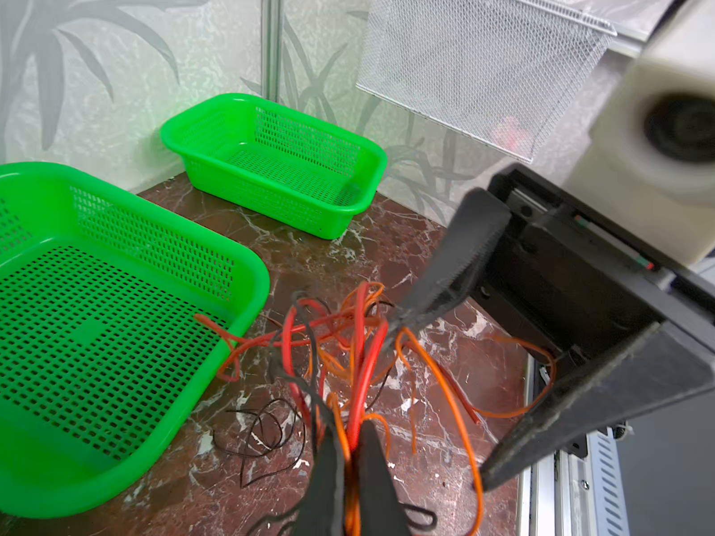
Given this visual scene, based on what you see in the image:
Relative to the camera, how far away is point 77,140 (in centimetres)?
44.4

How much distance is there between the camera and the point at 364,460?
0.075m

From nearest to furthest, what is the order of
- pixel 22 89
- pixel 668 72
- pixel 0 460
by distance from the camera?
pixel 668 72 → pixel 0 460 → pixel 22 89

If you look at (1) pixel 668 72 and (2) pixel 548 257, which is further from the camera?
(2) pixel 548 257

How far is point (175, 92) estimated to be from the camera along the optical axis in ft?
1.813

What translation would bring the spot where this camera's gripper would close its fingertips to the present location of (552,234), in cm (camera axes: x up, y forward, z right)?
(6.3, 2.7, 8.0)

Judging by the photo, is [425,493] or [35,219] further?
[35,219]

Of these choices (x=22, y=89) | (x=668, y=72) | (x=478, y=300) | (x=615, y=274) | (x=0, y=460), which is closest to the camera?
(x=668, y=72)

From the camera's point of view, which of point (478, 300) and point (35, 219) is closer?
point (478, 300)

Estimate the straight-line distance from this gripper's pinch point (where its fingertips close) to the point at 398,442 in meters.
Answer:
0.311

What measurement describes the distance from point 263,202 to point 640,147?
507 mm

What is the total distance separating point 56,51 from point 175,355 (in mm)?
402

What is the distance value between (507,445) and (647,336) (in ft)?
0.185

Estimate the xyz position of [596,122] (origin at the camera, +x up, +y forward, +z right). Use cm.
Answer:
(3.8, 8.6, 6.7)

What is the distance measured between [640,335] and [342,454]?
4.06 inches

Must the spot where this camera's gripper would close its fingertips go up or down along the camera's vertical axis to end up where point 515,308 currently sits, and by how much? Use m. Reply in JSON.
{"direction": "up", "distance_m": 0.031}

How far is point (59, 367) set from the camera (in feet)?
1.053

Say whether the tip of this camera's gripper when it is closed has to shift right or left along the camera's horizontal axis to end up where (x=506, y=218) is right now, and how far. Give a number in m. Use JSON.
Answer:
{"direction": "right", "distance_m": 0.065}

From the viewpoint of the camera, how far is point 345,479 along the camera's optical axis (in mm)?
78

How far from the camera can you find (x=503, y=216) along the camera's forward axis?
0.422ft

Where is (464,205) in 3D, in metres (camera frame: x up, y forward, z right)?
(0.026, 0.134, 0.047)

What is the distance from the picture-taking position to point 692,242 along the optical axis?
104 millimetres

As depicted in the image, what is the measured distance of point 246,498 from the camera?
0.296 m

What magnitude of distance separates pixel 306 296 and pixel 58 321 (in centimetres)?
29.7

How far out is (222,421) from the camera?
13.10 inches

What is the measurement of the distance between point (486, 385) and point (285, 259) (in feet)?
1.182

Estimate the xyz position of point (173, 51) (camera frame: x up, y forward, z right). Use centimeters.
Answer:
(35.4, 51.7, -32.1)
